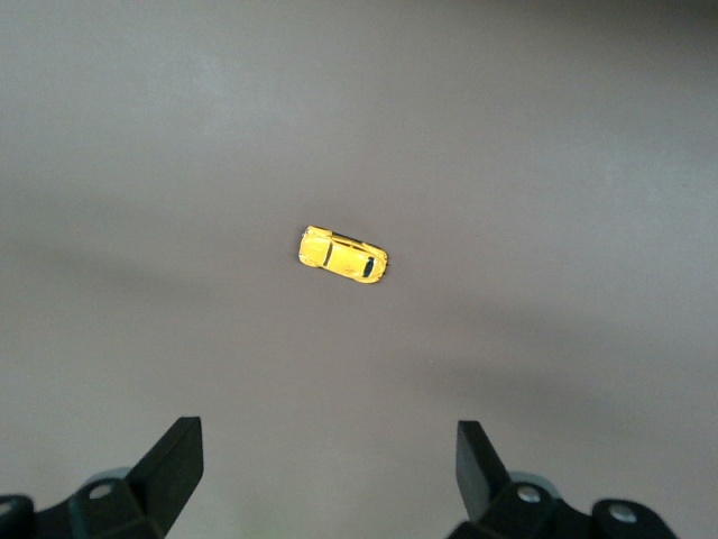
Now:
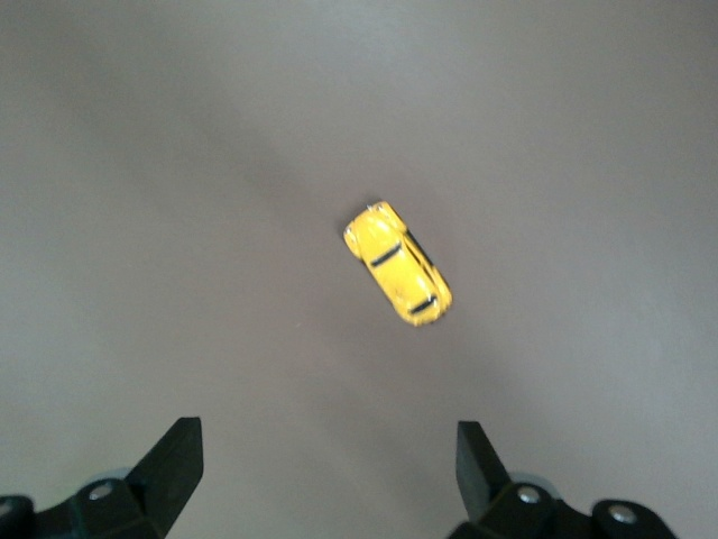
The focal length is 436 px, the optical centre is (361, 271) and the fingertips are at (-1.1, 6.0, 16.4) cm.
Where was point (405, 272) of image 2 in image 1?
[345, 256]
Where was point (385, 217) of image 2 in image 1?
[314, 234]
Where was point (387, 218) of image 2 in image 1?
[316, 234]
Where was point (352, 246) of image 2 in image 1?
[307, 262]
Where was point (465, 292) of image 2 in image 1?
[391, 244]
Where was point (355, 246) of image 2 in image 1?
[309, 262]
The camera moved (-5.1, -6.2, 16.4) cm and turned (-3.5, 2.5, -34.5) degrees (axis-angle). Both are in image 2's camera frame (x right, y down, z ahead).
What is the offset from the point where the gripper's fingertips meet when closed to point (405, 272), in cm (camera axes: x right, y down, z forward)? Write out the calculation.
In image 1: (345, 256)
Lens distortion: small
Without the rotation = (345, 256) rotated by (3.5, -2.5, 34.5) degrees = (346, 219)
Parallax in x = 346 - 405 = -59 px
Pixels from centre = 346 - 361 = -15 px
Depth = (focal length * move right - pixels from centre * move ahead) / parallax = (436 * (-5.1) - (-15) * 16.4) / (-59) = (-2223.6 - (-246)) / (-59) = -1977.6 / (-59) = 33.5 cm
Right of the camera = (x - centre x) * depth / focal length = (405 - 361) * 33.5 / 436 = 3.4 cm
Down from the camera = (y - centre y) * depth / focal length = (272 - 271) * 33.5 / 436 = 0.1 cm
Offset = (right, down, depth) - fingertips = (3.4, 0.1, 33.5) - (-1.1, 6.0, 16.4) = (4.5, -5.9, 17.1) cm
Between the fingers? no
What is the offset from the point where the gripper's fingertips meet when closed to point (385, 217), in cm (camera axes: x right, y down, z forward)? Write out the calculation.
In image 1: (314, 234)
Lens distortion: small
Without the rotation = (314, 234) rotated by (3.5, -2.5, 34.5) degrees = (333, 182)
Parallax in x = 333 - 385 = -52 px
Pixels from centre = 333 - 361 = -28 px
Depth = (focal length * move right - pixels from centre * move ahead) / parallax = (436 * (-5.1) - (-28) * 16.4) / (-52) = (-2223.6 - (-459.2)) / (-52) = -1764.4 / (-52) = 33.9 cm
Right of the camera = (x - centre x) * depth / focal length = (385 - 361) * 33.9 / 436 = 1.9 cm
Down from the camera = (y - centre y) * depth / focal length = (217 - 271) * 33.9 / 436 = -4.2 cm
Offset = (right, down, depth) - fingertips = (1.9, -4.2, 33.9) - (-1.1, 6.0, 16.4) = (3.0, -10.2, 17.5) cm
Between the fingers? no
